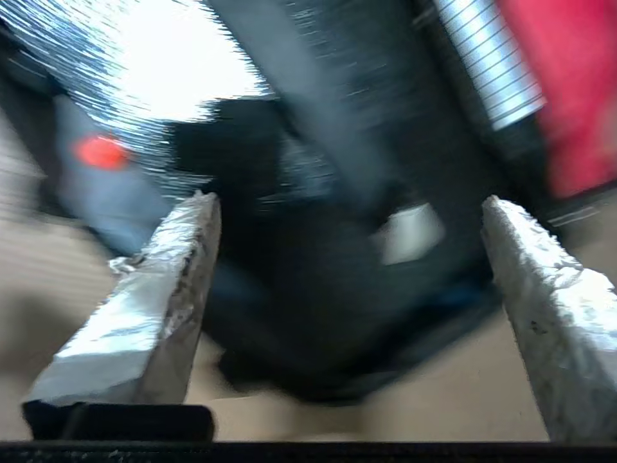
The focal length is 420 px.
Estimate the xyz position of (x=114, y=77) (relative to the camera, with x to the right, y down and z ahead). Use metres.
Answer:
(-0.082, -0.065, 0.175)

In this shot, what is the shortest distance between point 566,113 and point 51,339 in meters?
0.416

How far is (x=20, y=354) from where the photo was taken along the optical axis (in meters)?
0.346

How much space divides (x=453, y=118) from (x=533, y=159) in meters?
0.054

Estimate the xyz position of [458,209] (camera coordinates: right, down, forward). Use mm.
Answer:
(89, -13, 243)

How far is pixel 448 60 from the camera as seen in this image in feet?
0.703

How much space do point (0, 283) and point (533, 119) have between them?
39.7 centimetres

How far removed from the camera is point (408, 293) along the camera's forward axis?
0.252m

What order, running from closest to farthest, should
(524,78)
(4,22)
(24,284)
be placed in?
(4,22) < (524,78) < (24,284)

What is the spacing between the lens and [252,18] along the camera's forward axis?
0.592 ft

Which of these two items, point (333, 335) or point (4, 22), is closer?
point (4, 22)

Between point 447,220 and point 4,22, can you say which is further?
point 447,220

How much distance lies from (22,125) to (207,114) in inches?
2.96

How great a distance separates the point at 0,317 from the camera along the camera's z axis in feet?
1.099

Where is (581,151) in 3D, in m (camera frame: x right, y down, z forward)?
(0.164, -0.048, 0.243)

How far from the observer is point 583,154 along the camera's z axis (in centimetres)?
24.3

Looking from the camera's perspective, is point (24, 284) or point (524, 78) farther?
point (24, 284)

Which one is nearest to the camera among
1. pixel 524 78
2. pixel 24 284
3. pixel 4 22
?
pixel 4 22

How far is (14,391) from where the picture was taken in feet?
1.158

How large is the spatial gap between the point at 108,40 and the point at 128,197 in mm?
66

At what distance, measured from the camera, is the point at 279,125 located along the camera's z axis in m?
0.198

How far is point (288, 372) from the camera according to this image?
0.245 meters

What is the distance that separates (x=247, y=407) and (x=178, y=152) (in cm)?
30.6
